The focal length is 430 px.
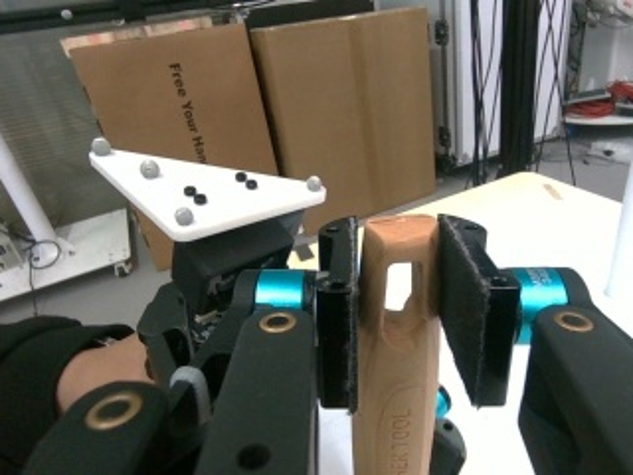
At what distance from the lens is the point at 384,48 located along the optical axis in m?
1.782

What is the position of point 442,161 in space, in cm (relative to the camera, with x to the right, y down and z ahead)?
(68.2, -41.2, 227.4)

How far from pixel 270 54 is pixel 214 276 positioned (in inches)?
62.65

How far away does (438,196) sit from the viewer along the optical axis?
83.48 inches

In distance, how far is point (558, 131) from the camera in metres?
2.357

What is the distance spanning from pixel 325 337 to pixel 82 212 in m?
2.562

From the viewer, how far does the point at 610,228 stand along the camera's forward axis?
0.515 meters

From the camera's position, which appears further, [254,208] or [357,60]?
[357,60]

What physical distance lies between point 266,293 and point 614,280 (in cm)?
41.9

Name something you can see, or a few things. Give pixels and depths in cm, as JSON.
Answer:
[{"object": "wooden tool handle", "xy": [394, 347], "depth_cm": 10.5}]

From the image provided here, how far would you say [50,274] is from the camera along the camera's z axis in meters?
1.899

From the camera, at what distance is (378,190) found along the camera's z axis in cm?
200.6

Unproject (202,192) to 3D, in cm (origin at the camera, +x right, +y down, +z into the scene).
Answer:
(-4.4, -1.8, 17.4)

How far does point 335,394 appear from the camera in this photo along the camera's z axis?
8.3 centimetres

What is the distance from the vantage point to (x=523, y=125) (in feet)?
4.187

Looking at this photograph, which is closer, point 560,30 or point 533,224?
point 533,224

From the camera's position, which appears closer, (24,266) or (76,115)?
(24,266)

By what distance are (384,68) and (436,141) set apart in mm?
576
